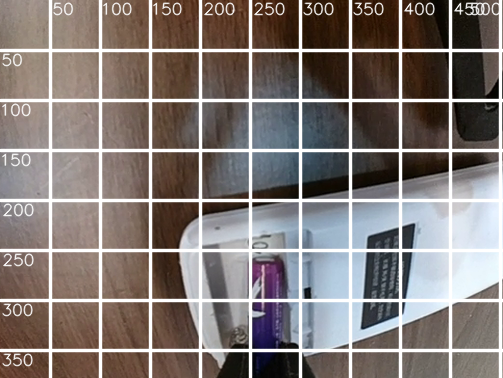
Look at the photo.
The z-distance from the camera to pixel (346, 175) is 4 inches.
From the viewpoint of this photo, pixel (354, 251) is 3 inches away.
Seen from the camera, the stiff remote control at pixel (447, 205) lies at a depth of 4 inches.
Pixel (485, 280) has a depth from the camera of 4 inches.
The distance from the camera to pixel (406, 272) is 4 inches.
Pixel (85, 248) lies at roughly 4 inches from the camera.
